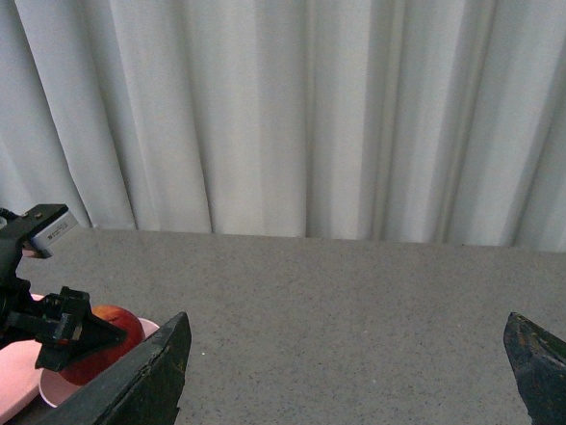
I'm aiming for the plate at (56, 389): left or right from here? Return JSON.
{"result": "left"}
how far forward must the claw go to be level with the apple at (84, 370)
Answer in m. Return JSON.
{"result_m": 0.172}
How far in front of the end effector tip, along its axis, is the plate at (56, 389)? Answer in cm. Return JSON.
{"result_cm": 17.4}
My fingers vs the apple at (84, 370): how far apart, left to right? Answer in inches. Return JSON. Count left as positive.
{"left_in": 8.7}
